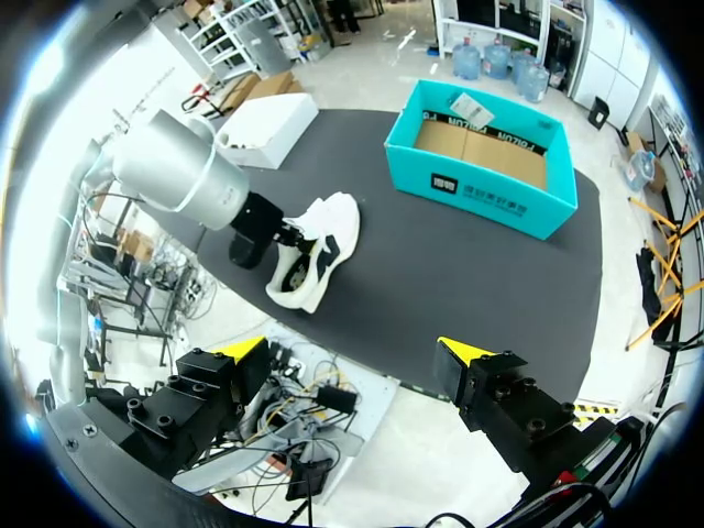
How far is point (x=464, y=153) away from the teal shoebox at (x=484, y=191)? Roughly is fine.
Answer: Approximately 204 millimetres.
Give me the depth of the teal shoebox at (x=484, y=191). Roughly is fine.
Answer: About 394 millimetres.
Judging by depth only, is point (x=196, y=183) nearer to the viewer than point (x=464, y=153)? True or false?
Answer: true
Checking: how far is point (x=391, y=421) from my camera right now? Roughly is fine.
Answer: About 1002 millimetres.
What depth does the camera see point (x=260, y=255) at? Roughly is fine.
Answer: Point (x=260, y=255) sits about 350 millimetres away.
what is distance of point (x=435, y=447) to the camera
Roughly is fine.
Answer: Its depth is about 895 millimetres.
